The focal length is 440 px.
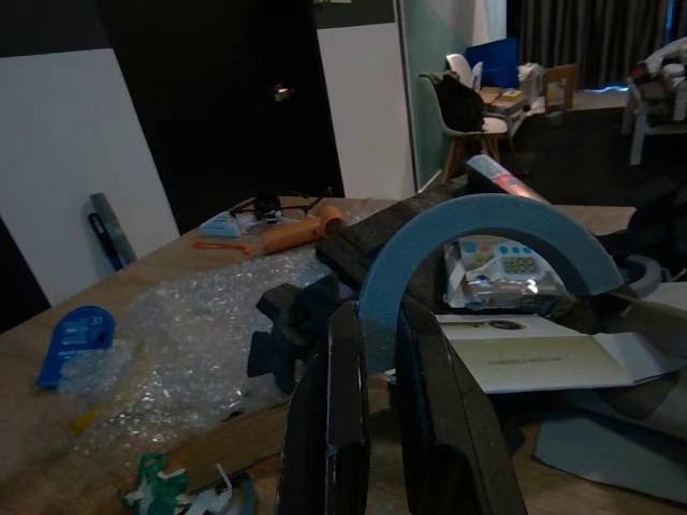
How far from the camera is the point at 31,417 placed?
36.7cm

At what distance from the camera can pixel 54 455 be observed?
320 millimetres

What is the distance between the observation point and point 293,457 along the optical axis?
67 millimetres

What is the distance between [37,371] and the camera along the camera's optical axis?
0.436 meters

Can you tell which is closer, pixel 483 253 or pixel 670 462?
pixel 670 462

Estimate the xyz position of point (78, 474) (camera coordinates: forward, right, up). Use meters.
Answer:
(0.298, -0.182, -0.155)

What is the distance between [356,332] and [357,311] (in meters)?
0.012

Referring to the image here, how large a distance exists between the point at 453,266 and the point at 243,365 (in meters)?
0.179

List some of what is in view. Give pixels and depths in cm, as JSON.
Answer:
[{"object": "blue-grey foam arch", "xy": [474, 215], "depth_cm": 10.3}]

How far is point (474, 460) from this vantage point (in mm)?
63

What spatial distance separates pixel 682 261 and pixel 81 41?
3.424 ft

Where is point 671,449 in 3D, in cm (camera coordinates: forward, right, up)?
(24.1, 18.2, -11.1)

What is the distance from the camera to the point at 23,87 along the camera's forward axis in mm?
795

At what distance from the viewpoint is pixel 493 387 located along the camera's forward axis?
8.96 inches

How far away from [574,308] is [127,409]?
345mm

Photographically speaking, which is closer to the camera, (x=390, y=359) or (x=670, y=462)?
(x=390, y=359)

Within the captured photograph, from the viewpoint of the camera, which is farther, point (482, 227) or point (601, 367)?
point (601, 367)

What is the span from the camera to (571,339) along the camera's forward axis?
10.63 inches
